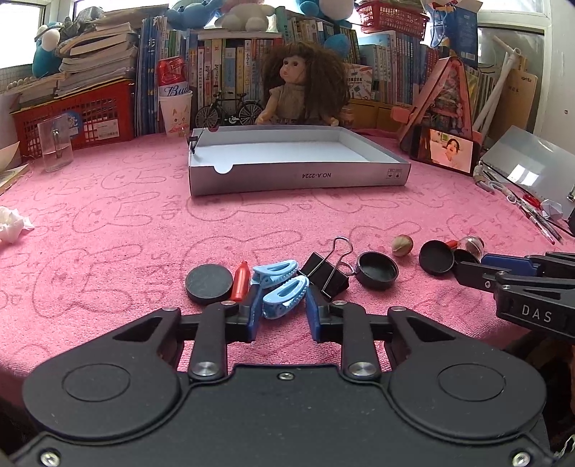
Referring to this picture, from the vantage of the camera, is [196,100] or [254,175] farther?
[196,100]

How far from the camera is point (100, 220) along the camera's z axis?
237 millimetres

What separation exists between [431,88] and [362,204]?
1.255 feet

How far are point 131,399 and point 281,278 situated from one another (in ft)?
0.428

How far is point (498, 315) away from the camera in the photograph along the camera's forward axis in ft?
0.397

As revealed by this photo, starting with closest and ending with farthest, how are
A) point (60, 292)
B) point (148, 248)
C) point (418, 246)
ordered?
point (60, 292)
point (148, 248)
point (418, 246)

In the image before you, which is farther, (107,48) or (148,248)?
(107,48)

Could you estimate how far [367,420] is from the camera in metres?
0.042

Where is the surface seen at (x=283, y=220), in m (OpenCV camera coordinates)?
(-0.003, -0.006, 0.260)

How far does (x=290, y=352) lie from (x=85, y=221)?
0.826 feet

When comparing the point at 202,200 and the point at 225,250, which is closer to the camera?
the point at 225,250

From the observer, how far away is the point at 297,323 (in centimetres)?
15.9

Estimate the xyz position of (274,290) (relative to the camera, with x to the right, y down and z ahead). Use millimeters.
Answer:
(-7, 39, 163)

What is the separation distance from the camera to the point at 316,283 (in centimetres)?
18.3

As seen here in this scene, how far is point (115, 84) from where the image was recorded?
1.478 feet

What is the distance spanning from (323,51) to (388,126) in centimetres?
29.9

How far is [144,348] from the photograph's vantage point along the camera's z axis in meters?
0.063

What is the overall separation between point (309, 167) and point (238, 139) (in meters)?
0.229

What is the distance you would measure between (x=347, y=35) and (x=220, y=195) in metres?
0.631

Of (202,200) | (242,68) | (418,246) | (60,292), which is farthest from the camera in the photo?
(242,68)

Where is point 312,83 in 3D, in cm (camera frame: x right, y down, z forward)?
(5.6, -29.7, 50.1)

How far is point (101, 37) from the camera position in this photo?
0.379 metres

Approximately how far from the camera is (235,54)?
55.9 cm
